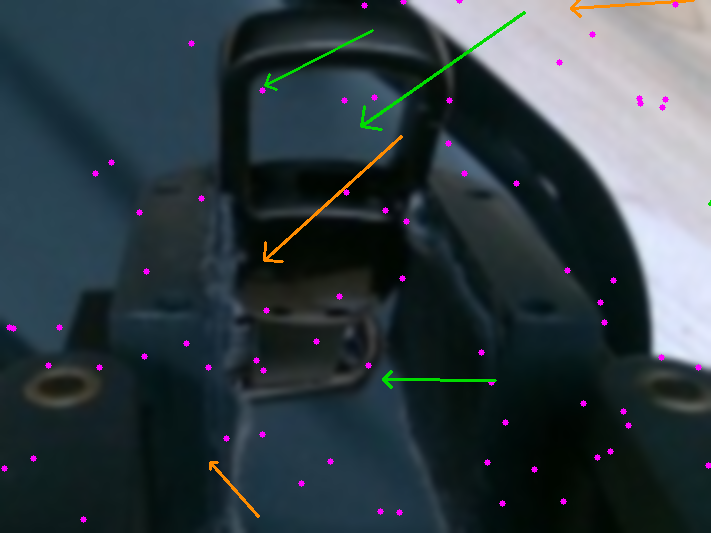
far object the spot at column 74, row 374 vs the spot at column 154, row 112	The spot at column 154, row 112.
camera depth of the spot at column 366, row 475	0.276 meters.
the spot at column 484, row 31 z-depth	0.303 meters.
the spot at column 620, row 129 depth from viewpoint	0.307 meters.
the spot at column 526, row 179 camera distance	0.294 meters.
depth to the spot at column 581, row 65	0.308 meters.
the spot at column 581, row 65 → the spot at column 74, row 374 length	0.263 meters.
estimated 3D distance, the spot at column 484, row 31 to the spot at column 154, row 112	0.111 meters.
